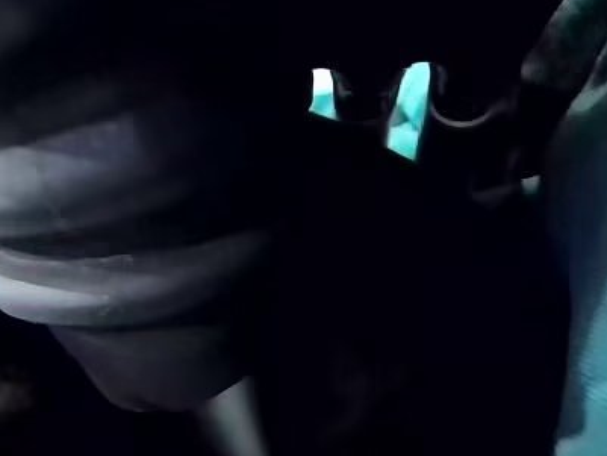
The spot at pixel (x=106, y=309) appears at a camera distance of 5.6 cm.
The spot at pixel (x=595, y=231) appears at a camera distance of 6.8 cm.
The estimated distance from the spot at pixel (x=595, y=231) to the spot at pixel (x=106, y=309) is 7.0 cm.
